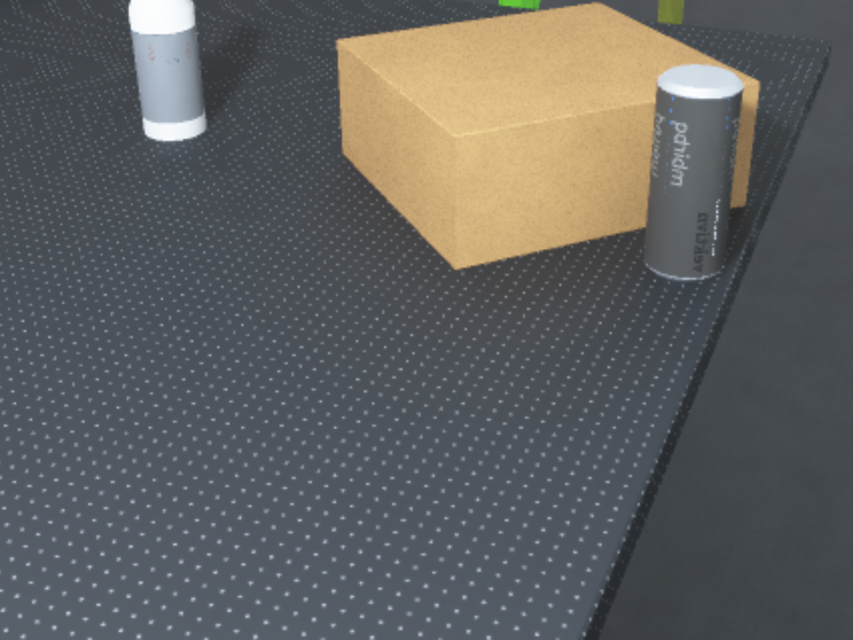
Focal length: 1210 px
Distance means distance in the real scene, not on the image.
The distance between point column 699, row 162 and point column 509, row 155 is 12 cm.
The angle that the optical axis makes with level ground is 31 deg.
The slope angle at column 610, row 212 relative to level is 90 deg.
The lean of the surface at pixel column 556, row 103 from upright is 90 deg.
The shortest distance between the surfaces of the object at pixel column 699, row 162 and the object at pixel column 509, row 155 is 3 cm.
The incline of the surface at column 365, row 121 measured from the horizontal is 90 deg.
